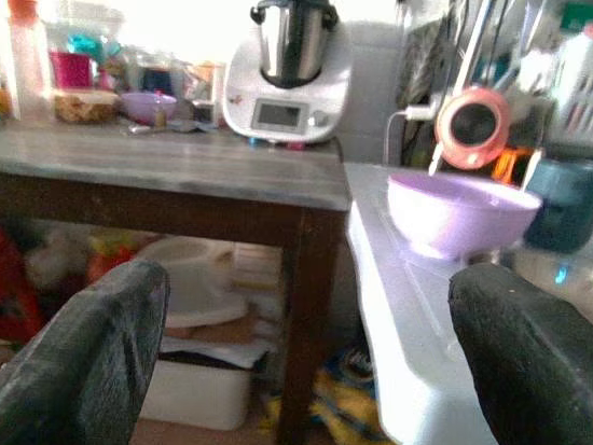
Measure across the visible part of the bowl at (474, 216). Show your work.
True span ≈ 12.4 cm
Edges: (391, 214), (533, 219)
Apparent span = √((533 - 391)² + (219 - 214)²) = 142 px
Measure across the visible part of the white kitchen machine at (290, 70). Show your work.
True span ≈ 28.3 cm
Edges: (228, 66), (350, 74)
Apparent span = √((350 - 228)² + (74 - 66)²) = 122 px
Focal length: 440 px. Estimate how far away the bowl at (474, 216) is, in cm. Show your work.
Depth = focal length × true span / apparent span = 440 × 12.4 / 142 = 38.4 cm
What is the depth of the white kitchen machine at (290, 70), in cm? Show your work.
Depth = focal length × true span / apparent span = 440 × 28.3 / 122 = 102.1 cm
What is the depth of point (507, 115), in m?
0.827
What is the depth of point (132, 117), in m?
1.081
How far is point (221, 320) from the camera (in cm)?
110.1
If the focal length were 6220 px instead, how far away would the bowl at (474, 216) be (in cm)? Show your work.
Depth = focal length × true span / apparent span = 6220 × 12.4 / 142 = 543.2 cm
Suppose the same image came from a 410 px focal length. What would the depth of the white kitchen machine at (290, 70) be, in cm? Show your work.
Depth = focal length × true span / apparent span = 410 × 28.3 / 122 = 95.1 cm
